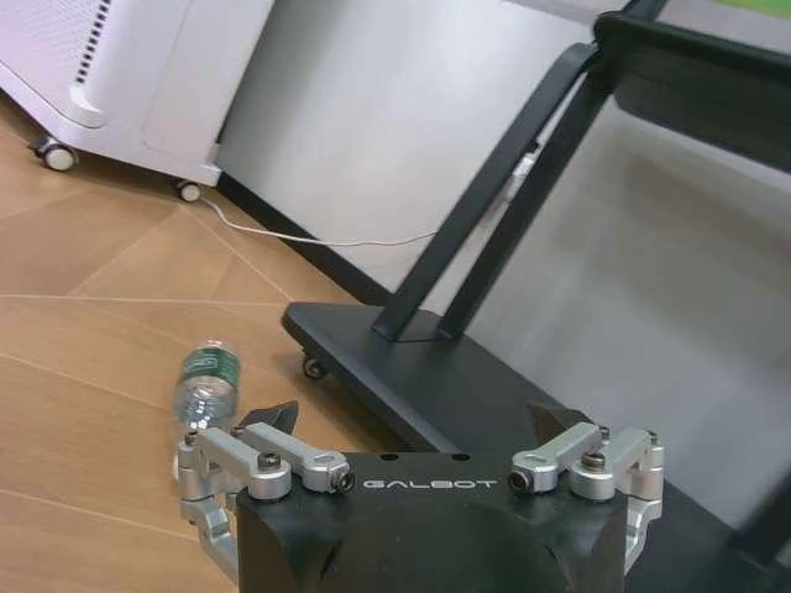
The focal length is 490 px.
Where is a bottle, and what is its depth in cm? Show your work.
Pixel: (204, 377)
Edges: (177, 383), (238, 388)
Apparent size = sqrt((238 - 177)^2 + (388 - 383)^2) = 61 px
True size ≈ 5.6 cm
Distance = focal length * true size / apparent size = 490 * 5.6 / 61 = 45.0 cm
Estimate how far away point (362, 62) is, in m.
1.135
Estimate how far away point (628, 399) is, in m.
0.830
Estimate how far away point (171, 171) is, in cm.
103.0
